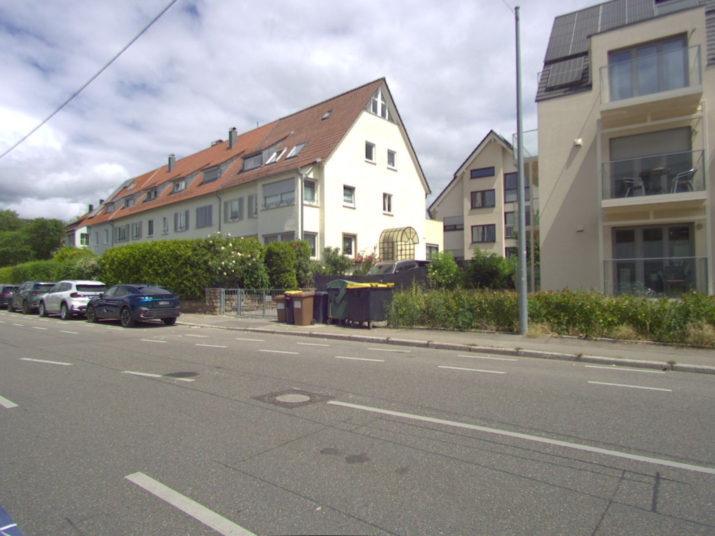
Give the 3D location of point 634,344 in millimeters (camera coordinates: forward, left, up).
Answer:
(10208, -6013, -1624)

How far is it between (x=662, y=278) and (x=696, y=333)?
16.2 ft

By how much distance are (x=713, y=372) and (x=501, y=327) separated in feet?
15.5

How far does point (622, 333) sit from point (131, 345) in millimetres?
11693

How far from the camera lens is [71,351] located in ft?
31.2

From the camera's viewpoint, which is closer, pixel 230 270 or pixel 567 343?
pixel 567 343

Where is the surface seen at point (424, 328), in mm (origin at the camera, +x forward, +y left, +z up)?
(12943, -1898, -1695)

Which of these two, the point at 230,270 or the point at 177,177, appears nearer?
the point at 230,270

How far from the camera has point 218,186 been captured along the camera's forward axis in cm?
3172

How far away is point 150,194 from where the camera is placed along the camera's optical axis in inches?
1588

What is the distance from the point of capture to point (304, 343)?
38.0 ft

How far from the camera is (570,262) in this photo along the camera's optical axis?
15119 millimetres

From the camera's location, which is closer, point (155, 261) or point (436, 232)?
point (155, 261)

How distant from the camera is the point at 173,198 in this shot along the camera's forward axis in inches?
1430

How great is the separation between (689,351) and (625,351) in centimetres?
116

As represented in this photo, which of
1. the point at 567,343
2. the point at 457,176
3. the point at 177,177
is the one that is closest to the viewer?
the point at 567,343

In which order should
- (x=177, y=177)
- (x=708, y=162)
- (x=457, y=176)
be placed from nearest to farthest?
1. (x=708, y=162)
2. (x=457, y=176)
3. (x=177, y=177)

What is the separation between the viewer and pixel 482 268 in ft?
81.1

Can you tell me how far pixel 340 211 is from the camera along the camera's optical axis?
25.6m

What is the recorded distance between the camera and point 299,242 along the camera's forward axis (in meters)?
23.6

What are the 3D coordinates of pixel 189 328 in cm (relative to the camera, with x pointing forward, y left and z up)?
(1579, 611, -214)

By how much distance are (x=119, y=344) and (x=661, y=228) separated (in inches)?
620

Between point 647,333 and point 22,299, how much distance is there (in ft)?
83.1
